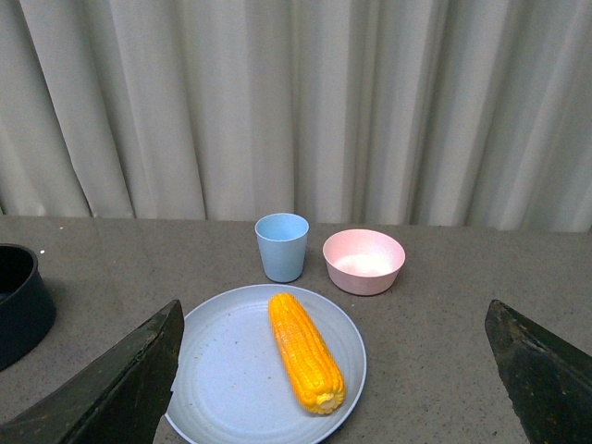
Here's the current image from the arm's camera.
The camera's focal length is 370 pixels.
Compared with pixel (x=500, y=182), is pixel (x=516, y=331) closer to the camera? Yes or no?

yes

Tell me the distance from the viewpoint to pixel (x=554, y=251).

24.5 inches

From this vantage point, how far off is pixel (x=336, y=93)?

23.0 inches

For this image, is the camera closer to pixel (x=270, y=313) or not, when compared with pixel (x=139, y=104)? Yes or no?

yes

